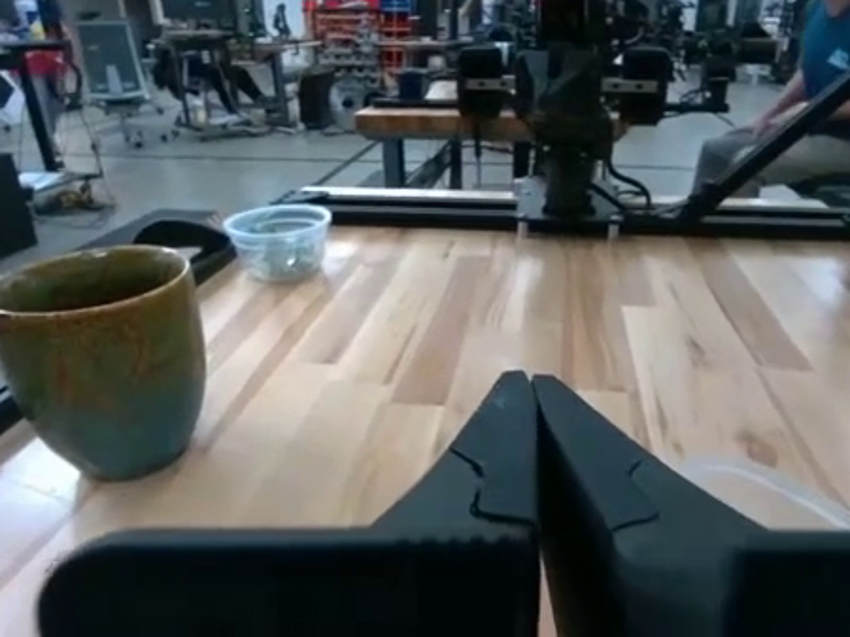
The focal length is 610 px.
> How much length does the green-brown mug have?
13.5 cm
